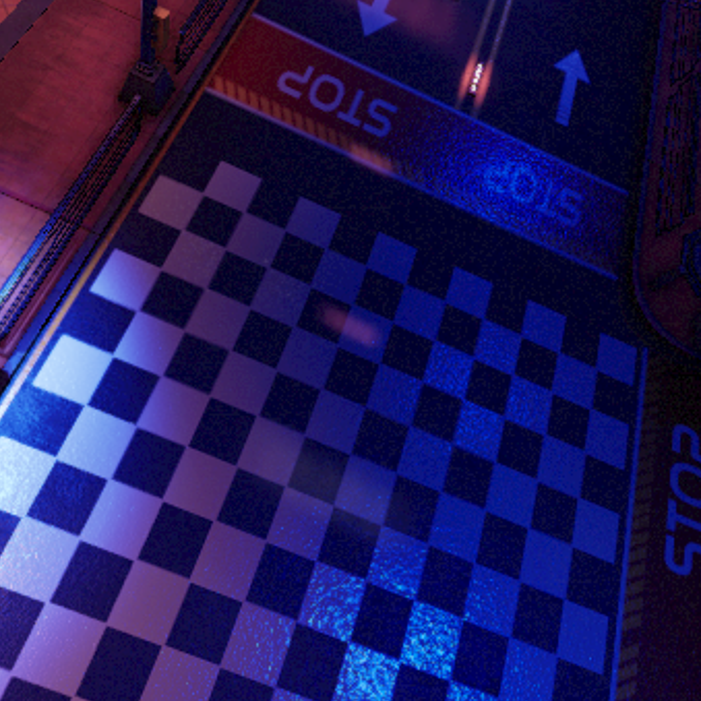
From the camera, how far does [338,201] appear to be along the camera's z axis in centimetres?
1392

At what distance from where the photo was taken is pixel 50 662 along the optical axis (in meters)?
10.5

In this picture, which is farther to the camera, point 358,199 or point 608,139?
point 608,139

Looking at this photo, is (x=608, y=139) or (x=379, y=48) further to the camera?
(x=608, y=139)

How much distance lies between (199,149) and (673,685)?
530 inches

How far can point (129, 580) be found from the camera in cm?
1104

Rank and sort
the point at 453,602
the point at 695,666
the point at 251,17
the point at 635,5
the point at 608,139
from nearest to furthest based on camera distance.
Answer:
the point at 453,602
the point at 695,666
the point at 251,17
the point at 608,139
the point at 635,5

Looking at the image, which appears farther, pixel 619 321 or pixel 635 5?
pixel 635 5

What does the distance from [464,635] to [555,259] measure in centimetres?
792

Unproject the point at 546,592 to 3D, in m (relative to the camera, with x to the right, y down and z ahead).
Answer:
(3.56, 4.20, 12.86)

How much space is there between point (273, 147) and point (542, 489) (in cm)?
883

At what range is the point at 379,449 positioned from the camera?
12696mm

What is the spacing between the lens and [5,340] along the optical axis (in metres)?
11.2

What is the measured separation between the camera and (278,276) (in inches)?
514

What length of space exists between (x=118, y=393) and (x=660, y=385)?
36.9 ft

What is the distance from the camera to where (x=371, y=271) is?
13663 mm

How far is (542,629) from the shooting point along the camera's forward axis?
12.6 meters

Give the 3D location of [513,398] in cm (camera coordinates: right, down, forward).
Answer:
(333, 85, 1377)

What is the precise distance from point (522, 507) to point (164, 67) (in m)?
11.0

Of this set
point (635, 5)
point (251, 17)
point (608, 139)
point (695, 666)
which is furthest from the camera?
point (635, 5)

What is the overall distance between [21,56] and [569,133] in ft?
42.4

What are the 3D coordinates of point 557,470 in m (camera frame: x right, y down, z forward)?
(4.08, 2.22, 13.59)

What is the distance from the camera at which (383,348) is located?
13270mm
